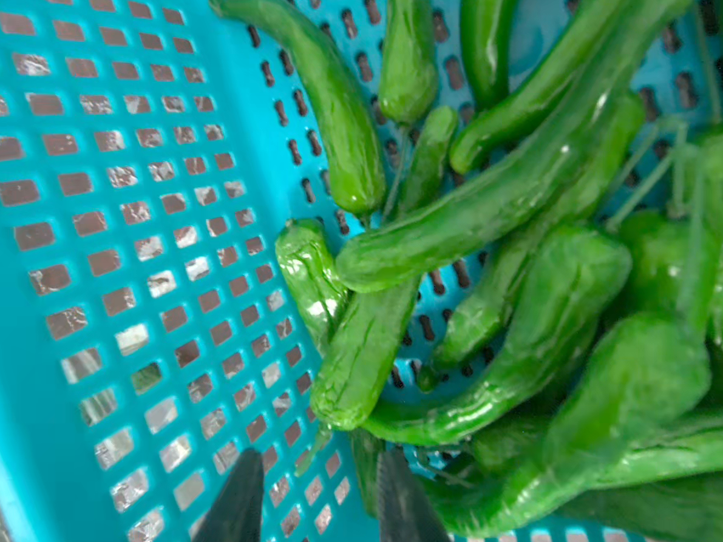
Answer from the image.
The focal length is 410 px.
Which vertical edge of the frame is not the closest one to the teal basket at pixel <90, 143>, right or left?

right

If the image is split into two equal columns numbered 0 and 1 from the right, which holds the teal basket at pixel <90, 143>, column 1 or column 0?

column 1

